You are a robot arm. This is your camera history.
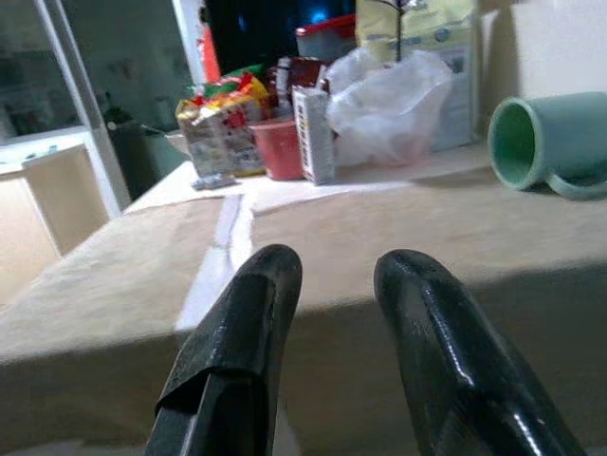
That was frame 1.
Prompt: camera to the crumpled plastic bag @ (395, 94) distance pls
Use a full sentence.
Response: The camera is separated from the crumpled plastic bag @ (395, 94) by 434 mm.

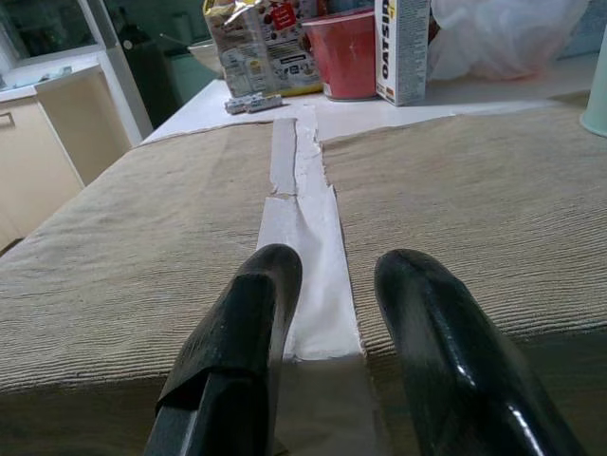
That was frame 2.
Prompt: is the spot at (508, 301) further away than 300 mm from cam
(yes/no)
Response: No.

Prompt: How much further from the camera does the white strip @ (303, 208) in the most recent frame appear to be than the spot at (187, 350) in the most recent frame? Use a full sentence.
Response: How much farther the white strip @ (303, 208) in the most recent frame is than the spot at (187, 350) in the most recent frame from the camera: 163 mm.

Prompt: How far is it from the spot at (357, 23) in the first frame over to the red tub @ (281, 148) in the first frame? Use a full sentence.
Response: distance from the spot at (357, 23) in the first frame to the red tub @ (281, 148) in the first frame is roughly 198 mm

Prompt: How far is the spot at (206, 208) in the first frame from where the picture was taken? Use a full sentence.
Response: The depth of the spot at (206, 208) in the first frame is 508 mm.

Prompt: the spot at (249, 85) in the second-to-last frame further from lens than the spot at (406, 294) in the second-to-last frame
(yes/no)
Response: Yes.

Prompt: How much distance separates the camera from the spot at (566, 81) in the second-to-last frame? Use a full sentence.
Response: The depth of the spot at (566, 81) in the second-to-last frame is 404 mm.

